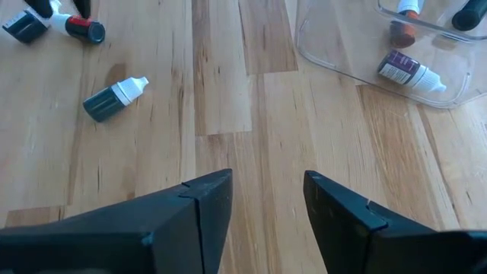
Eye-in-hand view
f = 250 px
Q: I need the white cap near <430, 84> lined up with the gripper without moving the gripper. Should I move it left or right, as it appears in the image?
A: Left
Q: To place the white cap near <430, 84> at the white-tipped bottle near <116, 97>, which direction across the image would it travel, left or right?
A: Left
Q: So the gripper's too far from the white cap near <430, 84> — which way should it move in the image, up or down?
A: Up
